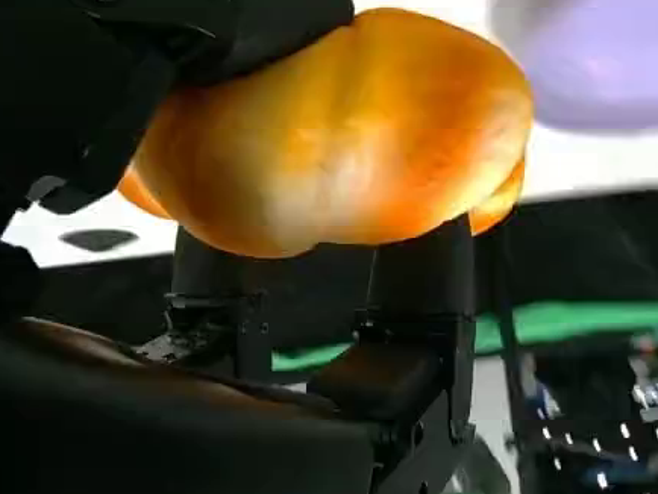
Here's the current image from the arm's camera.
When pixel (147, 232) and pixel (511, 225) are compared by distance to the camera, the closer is pixel (147, 232).
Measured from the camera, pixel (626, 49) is 258 millimeters away.
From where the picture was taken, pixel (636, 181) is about 496 millimeters away.
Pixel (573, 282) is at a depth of 867 millimeters.
